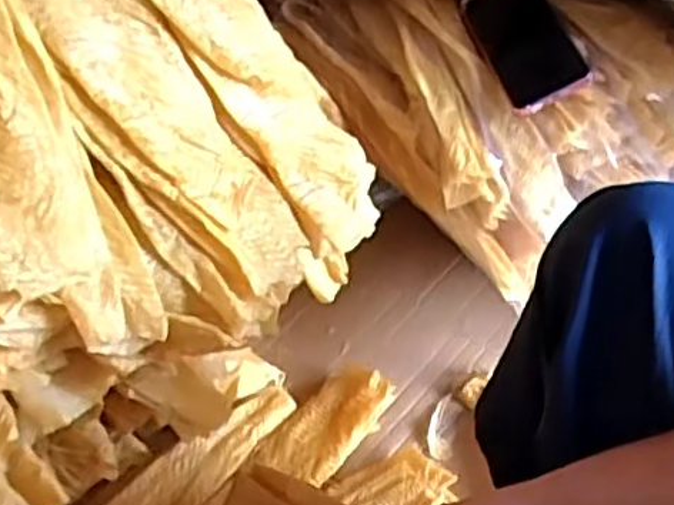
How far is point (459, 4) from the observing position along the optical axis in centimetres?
87.0

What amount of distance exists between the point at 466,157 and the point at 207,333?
12.95 inches

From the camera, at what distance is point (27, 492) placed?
58.2 cm

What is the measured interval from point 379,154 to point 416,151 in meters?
0.049

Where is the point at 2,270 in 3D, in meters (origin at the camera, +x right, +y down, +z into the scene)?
(-0.179, 0.013, 0.512)

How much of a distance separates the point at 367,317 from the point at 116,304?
40.9 cm

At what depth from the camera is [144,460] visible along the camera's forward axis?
829 mm

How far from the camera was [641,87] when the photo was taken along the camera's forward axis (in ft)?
2.697

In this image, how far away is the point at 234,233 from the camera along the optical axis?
59.2 centimetres

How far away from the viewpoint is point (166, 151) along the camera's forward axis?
0.597 metres

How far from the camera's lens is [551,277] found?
50.9cm

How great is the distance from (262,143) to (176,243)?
4.34 inches

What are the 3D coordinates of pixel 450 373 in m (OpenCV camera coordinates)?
(0.115, 0.122, 0.866)

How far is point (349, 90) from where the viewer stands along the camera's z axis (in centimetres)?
89.4

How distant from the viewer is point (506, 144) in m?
0.792

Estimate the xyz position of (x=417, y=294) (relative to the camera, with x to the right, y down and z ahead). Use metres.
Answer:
(0.087, 0.046, 0.920)
